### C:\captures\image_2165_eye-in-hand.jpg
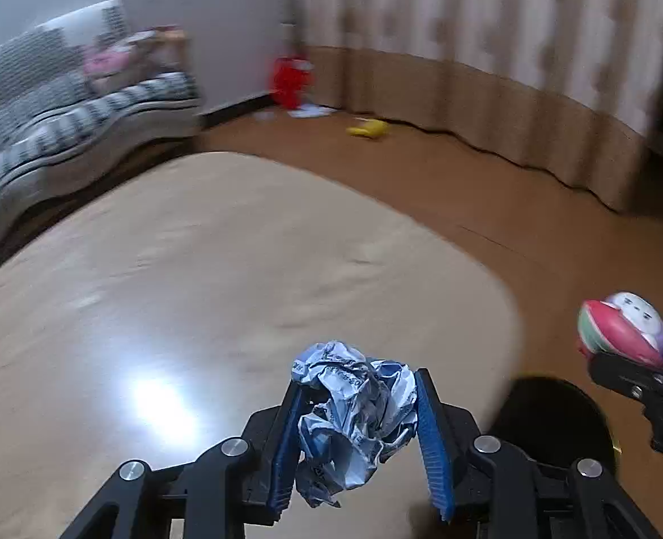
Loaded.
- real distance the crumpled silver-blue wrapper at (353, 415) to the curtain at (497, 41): 172 centimetres.
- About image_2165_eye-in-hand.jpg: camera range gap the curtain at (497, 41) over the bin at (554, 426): 79 centimetres.
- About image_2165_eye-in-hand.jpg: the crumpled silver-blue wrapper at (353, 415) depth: 9 centimetres.
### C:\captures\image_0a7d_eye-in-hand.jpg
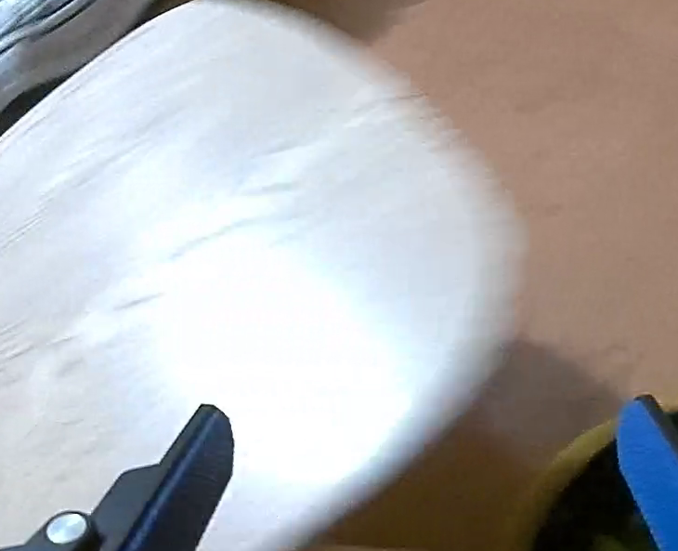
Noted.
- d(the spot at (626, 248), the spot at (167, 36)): 58 centimetres.
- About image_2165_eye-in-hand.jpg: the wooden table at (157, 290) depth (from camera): 27 centimetres.
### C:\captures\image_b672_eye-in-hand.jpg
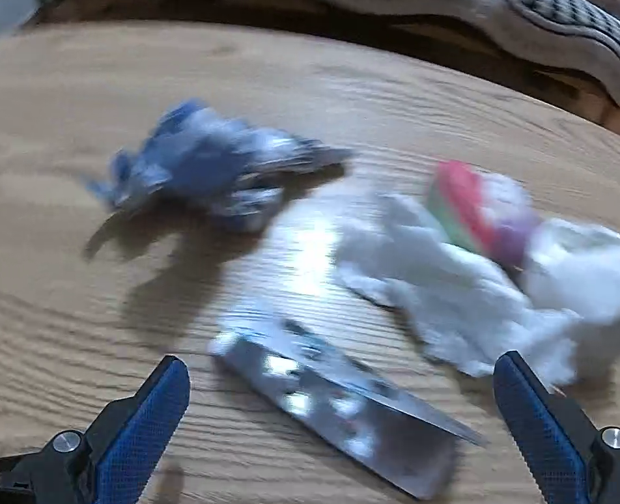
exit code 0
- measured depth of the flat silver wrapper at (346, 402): 16 centimetres.
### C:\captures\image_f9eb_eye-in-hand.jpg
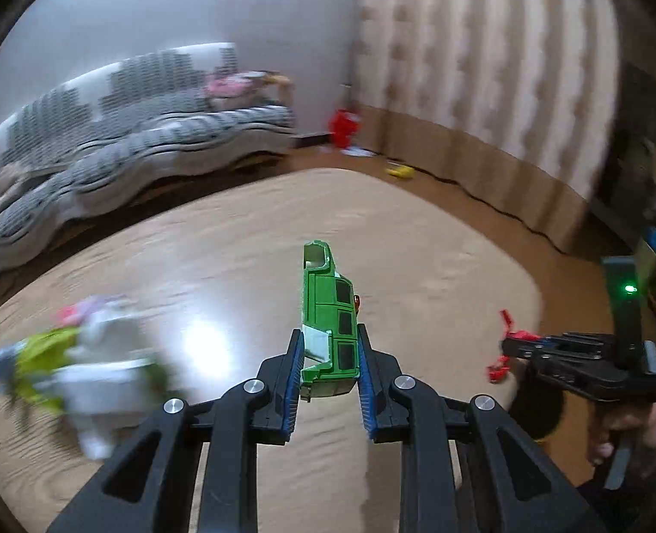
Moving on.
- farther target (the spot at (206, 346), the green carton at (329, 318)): The spot at (206, 346).
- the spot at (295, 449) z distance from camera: 16 centimetres.
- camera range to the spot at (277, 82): 103 centimetres.
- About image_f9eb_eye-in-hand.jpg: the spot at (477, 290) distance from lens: 31 centimetres.
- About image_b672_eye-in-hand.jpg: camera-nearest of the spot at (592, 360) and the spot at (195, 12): The spot at (592, 360).
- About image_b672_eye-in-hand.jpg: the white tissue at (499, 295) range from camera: 16 centimetres.
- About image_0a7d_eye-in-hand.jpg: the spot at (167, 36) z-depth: 46 centimetres.
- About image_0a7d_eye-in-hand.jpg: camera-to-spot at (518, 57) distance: 96 centimetres.
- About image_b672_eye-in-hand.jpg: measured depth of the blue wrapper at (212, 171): 15 centimetres.
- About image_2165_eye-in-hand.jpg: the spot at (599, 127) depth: 110 centimetres.
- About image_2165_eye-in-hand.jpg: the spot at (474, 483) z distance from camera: 6 centimetres.
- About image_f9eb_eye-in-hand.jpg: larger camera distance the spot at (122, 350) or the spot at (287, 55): The spot at (287, 55).
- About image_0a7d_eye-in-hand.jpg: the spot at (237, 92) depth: 34 centimetres.
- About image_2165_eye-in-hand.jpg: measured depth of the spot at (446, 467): 7 centimetres.
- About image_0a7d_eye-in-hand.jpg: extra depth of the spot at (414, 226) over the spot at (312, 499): 5 centimetres.
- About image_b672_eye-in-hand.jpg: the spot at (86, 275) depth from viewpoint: 17 centimetres.
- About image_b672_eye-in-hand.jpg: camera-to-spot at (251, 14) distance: 79 centimetres.
